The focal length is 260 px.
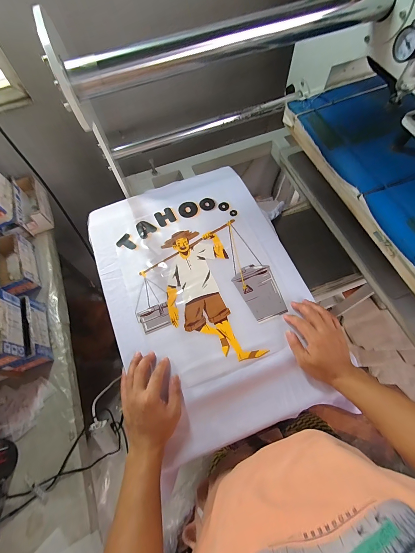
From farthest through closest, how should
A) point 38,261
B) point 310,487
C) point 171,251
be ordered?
point 38,261, point 171,251, point 310,487

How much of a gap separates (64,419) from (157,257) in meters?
0.418

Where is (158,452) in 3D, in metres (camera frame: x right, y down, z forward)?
(-0.076, 0.272, 0.401)

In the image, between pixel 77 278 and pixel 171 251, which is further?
pixel 77 278

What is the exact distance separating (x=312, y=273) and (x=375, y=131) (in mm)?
390

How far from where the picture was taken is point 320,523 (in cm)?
23.4

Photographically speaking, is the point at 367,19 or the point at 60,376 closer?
the point at 367,19

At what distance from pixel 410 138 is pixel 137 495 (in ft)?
2.509

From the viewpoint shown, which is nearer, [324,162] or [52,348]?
[324,162]

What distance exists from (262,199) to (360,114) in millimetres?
747

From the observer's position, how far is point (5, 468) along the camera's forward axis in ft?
1.776

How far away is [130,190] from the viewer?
0.850 metres

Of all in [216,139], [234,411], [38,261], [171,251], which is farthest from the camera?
[216,139]

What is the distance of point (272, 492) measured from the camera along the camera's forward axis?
0.293 metres

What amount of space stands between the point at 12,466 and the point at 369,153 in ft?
3.241

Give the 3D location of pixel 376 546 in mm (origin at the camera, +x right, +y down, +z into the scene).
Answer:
(125, 200, 192)

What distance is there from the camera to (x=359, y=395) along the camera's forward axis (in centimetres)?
41.2

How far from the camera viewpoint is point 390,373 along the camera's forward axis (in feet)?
4.232

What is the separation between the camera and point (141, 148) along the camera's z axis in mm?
734

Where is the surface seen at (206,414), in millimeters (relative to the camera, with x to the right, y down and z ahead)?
(-2, 247, 463)

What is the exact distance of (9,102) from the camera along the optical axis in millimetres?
652

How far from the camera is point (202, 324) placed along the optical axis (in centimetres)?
51.8

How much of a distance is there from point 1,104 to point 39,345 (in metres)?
0.604
